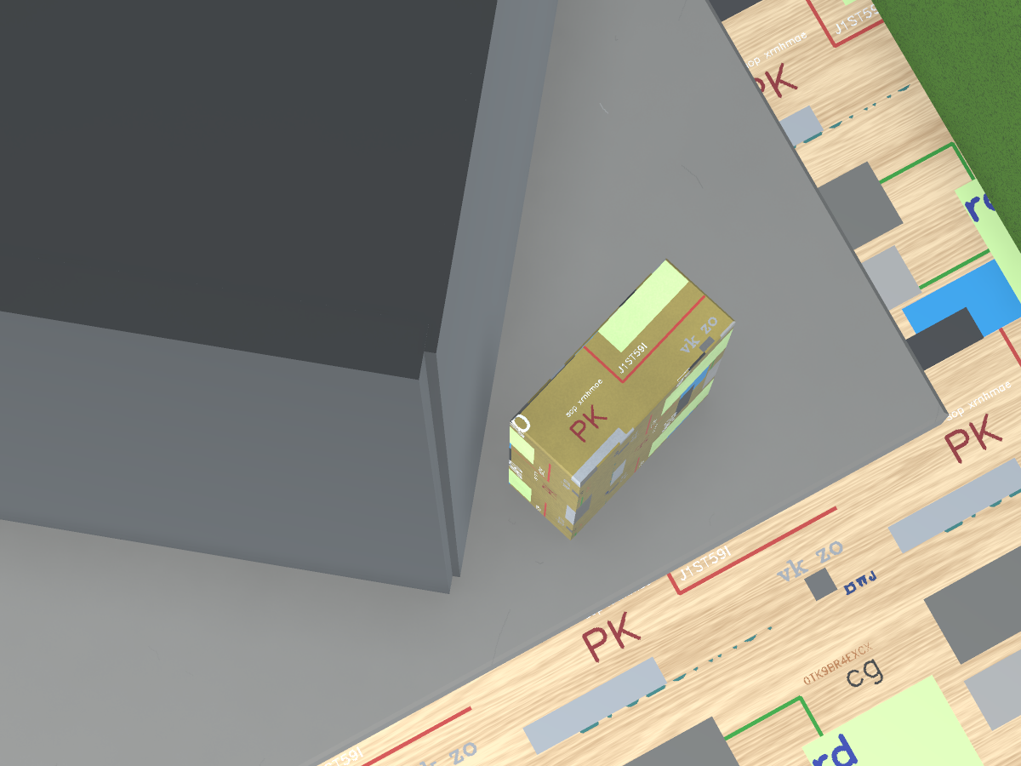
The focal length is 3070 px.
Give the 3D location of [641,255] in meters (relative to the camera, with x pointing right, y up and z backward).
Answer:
(0.061, 0.059, -1.435)

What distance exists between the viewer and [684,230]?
4.717ft

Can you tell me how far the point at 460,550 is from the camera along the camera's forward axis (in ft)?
4.449

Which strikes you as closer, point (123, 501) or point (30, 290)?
point (30, 290)

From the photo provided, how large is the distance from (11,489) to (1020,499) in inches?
37.10

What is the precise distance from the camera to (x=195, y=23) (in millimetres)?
888

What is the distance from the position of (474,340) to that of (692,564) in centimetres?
94.1

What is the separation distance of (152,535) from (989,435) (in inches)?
33.13

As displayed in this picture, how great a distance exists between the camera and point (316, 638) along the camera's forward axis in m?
1.403

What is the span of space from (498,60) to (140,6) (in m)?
0.123

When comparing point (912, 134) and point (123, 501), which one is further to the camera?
point (912, 134)

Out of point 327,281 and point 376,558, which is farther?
point 376,558

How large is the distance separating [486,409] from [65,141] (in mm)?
527

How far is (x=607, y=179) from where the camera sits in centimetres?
144.2

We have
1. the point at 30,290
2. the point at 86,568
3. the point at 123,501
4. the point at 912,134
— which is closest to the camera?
the point at 30,290

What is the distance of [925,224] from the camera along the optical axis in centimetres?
208.9

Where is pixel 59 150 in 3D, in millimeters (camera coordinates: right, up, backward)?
(-129, 67, -881)

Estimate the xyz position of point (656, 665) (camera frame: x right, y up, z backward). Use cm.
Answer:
(9.7, -18.7, -203.4)

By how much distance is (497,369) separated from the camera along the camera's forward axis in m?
1.426

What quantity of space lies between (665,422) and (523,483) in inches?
2.86

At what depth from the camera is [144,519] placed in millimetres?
1317

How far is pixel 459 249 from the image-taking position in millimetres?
909

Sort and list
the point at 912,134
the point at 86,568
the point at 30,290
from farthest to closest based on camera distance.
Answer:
1. the point at 912,134
2. the point at 86,568
3. the point at 30,290
